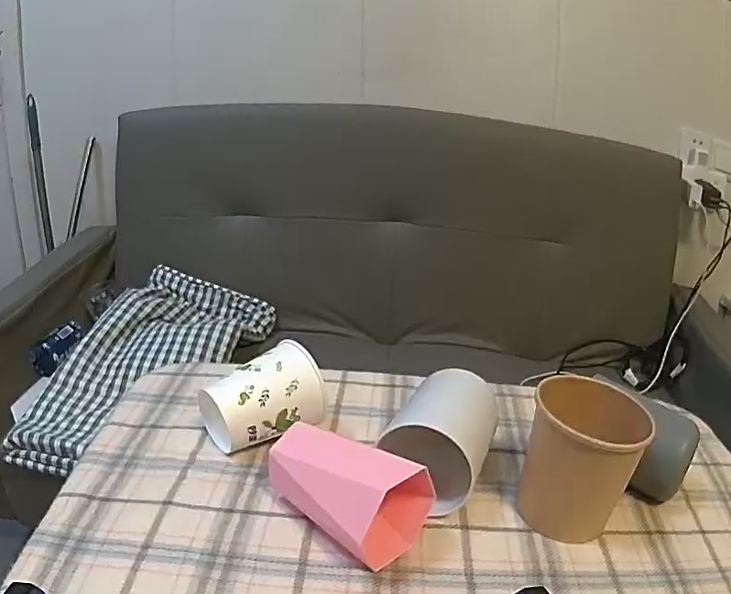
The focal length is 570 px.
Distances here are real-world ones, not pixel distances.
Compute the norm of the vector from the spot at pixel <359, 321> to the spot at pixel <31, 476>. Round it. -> That's roughly 26 inches.
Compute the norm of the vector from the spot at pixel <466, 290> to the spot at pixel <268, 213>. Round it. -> That's roughly 16 inches.
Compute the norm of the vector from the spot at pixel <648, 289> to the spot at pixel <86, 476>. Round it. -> That's roughly 41 inches.
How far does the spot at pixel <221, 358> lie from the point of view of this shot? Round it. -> Close to 35 inches.
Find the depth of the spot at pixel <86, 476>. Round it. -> It's 14 inches away.
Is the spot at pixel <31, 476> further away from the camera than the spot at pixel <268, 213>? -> No
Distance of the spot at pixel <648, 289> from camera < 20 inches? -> No
